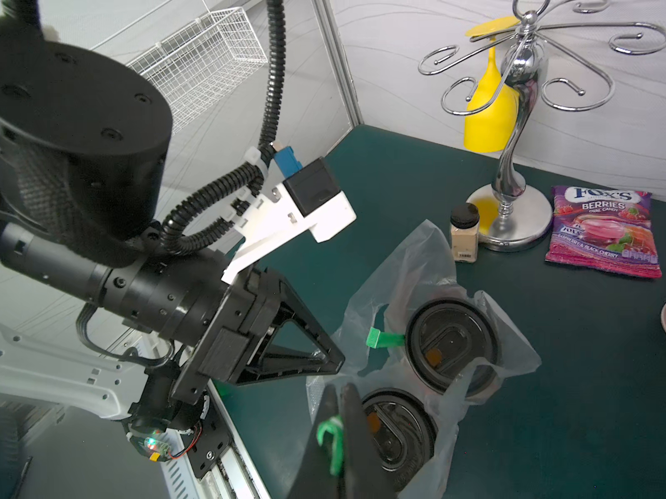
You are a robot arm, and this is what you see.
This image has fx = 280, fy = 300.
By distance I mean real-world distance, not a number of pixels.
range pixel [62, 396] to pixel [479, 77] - 0.808 metres
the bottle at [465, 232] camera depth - 0.455 metres
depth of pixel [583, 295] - 0.425 metres
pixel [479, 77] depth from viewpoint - 0.547 metres
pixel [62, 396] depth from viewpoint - 0.341 metres
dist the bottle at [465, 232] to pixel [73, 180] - 0.470 metres
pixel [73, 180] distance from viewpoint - 0.102 metres
